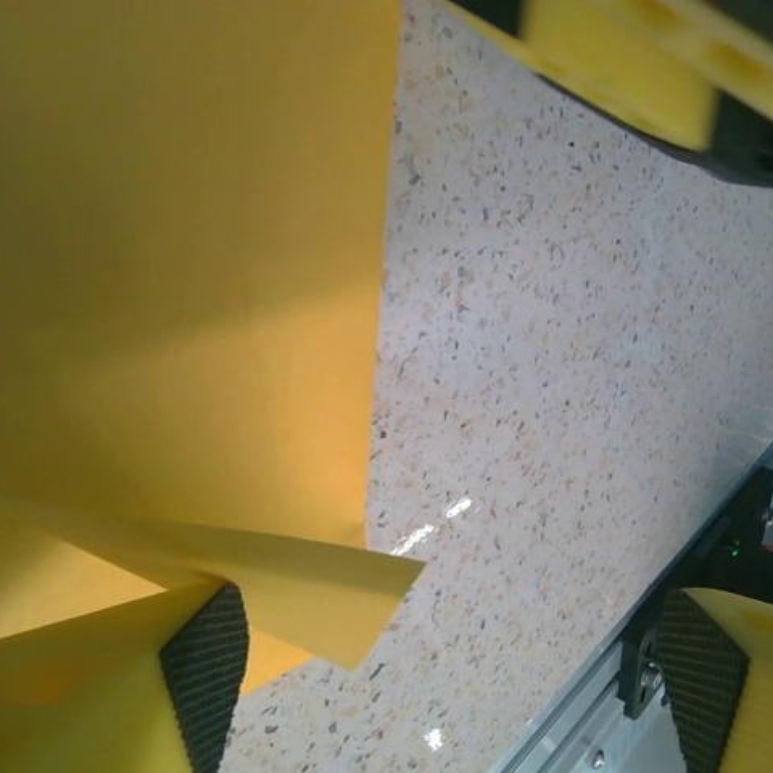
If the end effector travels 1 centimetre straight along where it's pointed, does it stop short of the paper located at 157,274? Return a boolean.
True
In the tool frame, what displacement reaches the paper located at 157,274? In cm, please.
Left 4.9 centimetres, up 4.3 centimetres and forward 3.1 centimetres.
